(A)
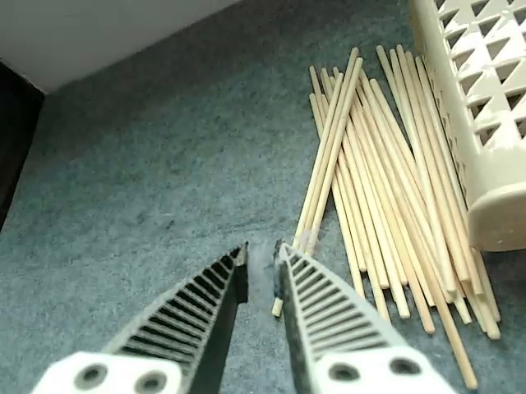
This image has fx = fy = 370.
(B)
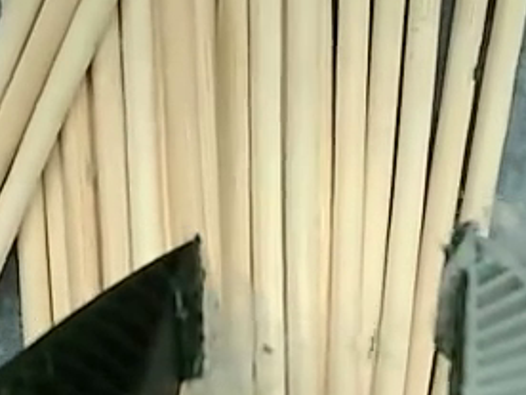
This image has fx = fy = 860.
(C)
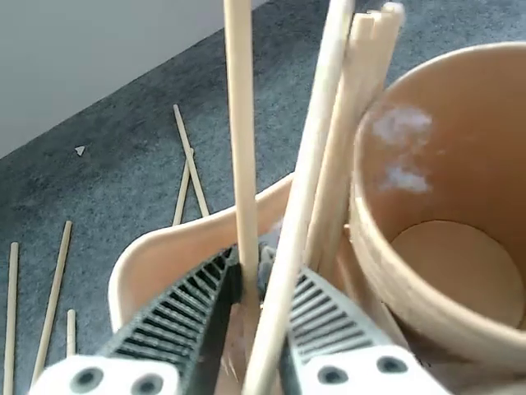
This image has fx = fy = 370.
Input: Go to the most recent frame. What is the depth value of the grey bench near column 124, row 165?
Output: 343 millimetres.
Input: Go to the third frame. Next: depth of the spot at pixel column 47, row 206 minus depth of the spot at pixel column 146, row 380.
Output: About 257 millimetres.
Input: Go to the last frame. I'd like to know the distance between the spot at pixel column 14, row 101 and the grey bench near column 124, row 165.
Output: Around 143 millimetres, point to point.
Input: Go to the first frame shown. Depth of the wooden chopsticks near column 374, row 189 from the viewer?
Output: Estimated at 262 millimetres.
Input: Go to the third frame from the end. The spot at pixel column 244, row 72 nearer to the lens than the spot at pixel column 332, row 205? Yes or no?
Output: No.
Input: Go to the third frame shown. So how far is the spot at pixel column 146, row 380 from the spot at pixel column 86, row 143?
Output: Straight line: 336 millimetres.
